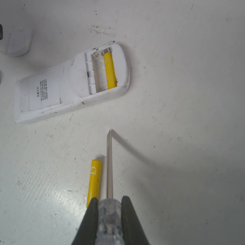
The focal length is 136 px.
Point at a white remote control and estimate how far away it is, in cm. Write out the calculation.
Position in the image: (57, 93)
Endpoints: (14, 100), (128, 64)
Span in pixels = √((128 − 14)² + (100 − 64)²) = 120 px
Real span ≈ 14.8 cm
Depth = focal length × real span ÷ span in pixels = 136 × 14.8 ÷ 120 = 16.8 cm
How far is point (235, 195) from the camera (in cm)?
10.5
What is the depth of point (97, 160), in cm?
13.4
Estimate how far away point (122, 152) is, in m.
0.136
